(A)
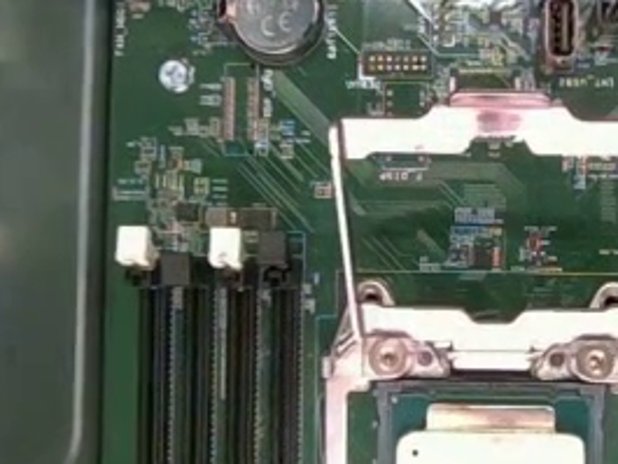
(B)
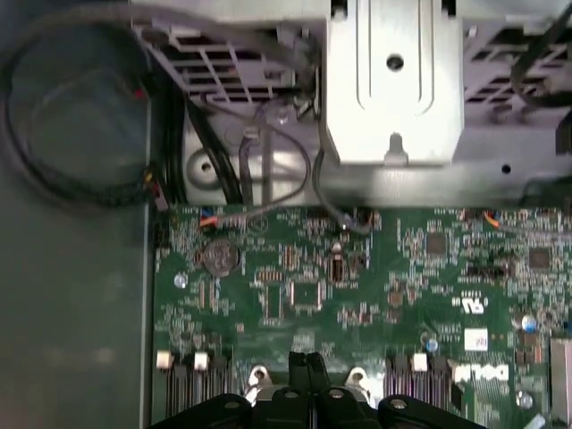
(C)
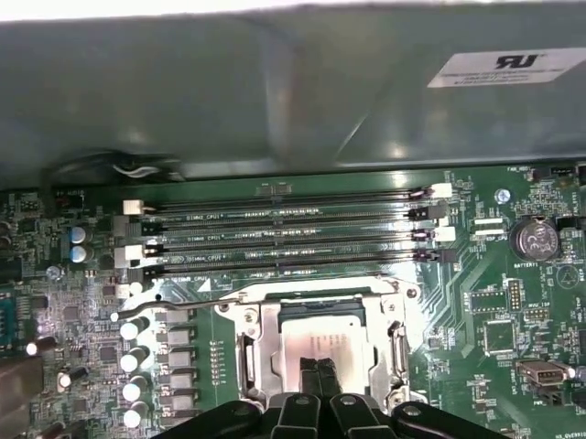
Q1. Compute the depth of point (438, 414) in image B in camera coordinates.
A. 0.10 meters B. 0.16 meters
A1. A.

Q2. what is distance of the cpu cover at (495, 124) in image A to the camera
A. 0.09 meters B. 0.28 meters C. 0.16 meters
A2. C.

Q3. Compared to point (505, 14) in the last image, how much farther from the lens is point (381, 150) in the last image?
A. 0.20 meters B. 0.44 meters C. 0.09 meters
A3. C.

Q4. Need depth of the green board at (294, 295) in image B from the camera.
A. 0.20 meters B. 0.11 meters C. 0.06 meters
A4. A.

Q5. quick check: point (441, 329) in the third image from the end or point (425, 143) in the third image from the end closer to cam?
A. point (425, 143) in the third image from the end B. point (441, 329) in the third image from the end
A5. A.

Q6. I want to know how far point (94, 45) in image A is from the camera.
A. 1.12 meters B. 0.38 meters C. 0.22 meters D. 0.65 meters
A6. C.

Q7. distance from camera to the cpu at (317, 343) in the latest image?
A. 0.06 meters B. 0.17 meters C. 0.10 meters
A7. B.

